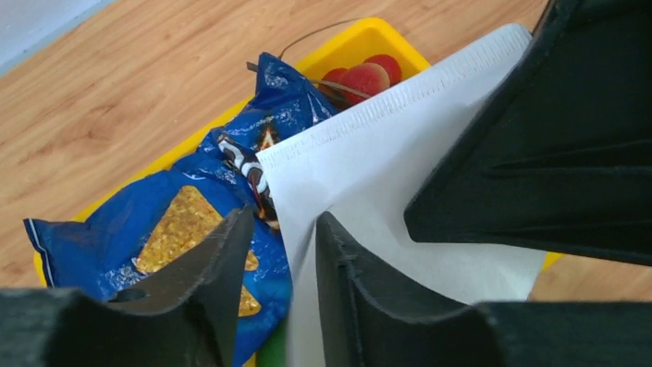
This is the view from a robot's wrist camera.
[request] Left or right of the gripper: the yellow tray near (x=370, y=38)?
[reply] right
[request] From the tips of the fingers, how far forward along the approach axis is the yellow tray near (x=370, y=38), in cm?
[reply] about 24.1cm
